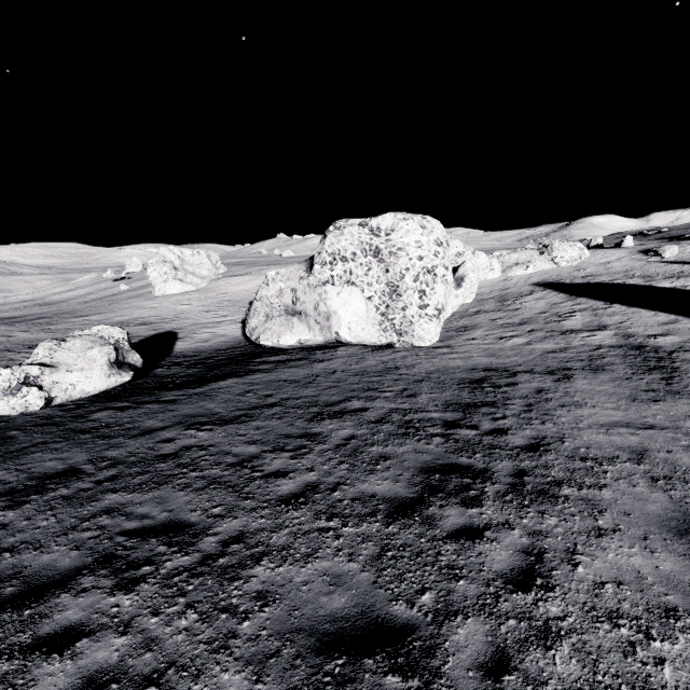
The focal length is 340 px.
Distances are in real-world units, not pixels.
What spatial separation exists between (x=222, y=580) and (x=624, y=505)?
7.01 metres

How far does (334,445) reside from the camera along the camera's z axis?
29.5 feet

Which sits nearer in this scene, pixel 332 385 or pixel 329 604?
pixel 329 604

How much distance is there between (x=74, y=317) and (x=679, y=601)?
182ft

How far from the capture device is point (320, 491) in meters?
7.11

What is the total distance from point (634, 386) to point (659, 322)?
10.4 m

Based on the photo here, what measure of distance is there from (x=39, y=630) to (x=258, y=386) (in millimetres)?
10458

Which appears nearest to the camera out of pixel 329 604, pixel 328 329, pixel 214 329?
pixel 329 604

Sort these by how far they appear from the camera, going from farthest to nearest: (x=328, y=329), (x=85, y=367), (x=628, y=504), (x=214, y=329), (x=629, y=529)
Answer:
1. (x=214, y=329)
2. (x=328, y=329)
3. (x=85, y=367)
4. (x=628, y=504)
5. (x=629, y=529)

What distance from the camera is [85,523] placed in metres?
6.44

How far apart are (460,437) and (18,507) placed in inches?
393

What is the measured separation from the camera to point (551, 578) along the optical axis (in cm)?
486

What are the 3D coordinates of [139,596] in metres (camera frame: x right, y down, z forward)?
(-2.90, 3.55, 4.86)

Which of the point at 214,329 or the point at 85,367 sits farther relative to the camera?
the point at 214,329

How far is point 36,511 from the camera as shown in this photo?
6.87 meters

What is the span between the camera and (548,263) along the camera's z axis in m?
35.6

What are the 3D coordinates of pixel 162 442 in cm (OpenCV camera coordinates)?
(-516, 276, 975)

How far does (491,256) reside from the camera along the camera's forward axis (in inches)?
1531

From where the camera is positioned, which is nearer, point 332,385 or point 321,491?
point 321,491

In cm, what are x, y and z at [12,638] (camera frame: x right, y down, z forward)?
(-419, 370, 435)

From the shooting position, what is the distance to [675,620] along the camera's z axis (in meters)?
4.23

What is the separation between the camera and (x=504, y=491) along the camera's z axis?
22.3 feet

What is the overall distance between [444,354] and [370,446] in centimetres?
996
